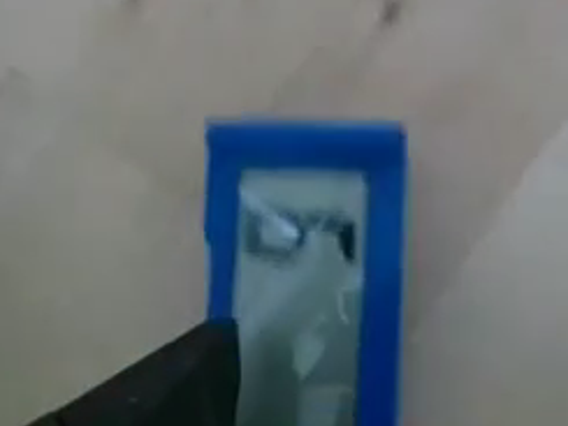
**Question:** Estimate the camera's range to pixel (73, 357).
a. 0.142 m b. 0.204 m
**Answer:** a

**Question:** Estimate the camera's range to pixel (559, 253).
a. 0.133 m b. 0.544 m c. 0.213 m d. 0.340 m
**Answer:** a

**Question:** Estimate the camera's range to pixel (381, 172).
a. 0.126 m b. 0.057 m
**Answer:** a

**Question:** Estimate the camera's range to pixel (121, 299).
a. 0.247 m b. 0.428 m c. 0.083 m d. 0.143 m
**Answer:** d

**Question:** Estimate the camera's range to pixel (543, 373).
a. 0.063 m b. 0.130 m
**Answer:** b

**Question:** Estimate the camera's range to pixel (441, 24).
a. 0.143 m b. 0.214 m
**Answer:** a

